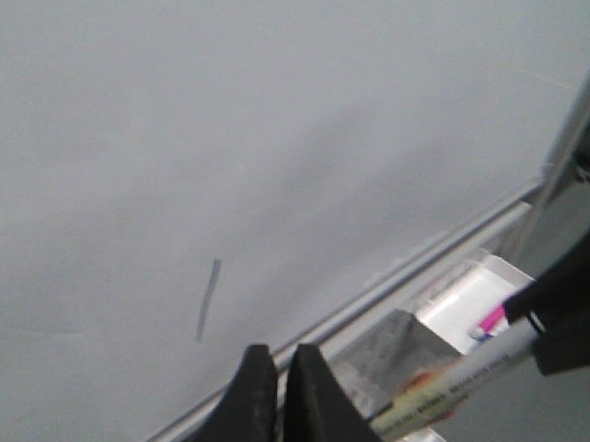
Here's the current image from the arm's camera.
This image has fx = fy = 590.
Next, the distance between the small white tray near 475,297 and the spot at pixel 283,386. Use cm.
~47.2 cm
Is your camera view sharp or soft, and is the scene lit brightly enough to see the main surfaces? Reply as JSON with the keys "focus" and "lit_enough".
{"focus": "soft", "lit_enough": true}
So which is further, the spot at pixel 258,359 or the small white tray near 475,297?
The small white tray near 475,297 is more distant.
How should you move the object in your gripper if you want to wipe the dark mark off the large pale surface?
Keep a firm grip, press it flat and lightly against the surface, and rub back and forth over the mark.
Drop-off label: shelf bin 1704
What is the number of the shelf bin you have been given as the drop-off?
Bin 1704
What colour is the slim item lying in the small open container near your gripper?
It is pink.
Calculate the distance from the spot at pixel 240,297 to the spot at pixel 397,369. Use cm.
approx 45.4 cm
